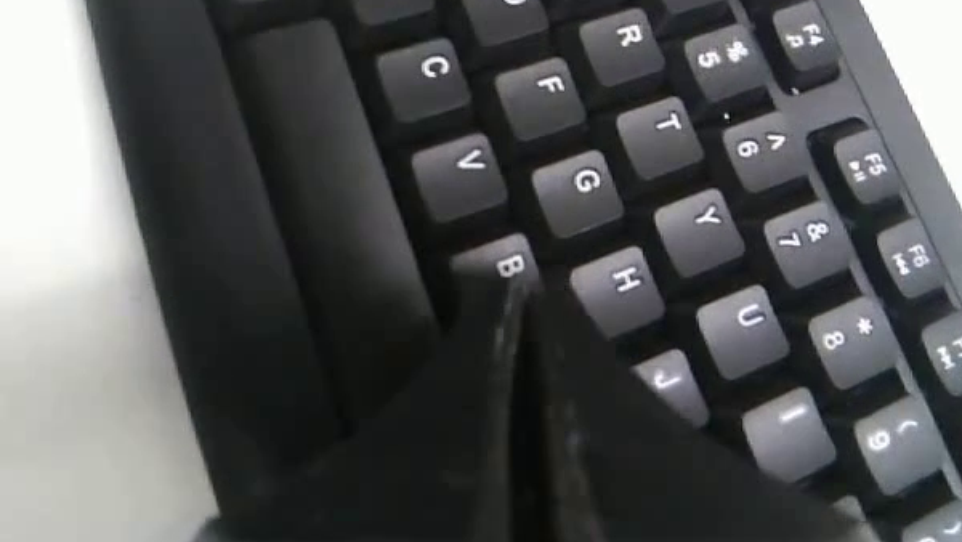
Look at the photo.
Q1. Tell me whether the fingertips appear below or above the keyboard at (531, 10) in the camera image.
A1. below

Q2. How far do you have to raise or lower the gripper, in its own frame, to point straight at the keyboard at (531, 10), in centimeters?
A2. 4.7 cm up

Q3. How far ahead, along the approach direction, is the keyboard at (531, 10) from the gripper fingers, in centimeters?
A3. 4.8 cm

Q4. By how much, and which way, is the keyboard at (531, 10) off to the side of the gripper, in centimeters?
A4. 0.3 cm to the right

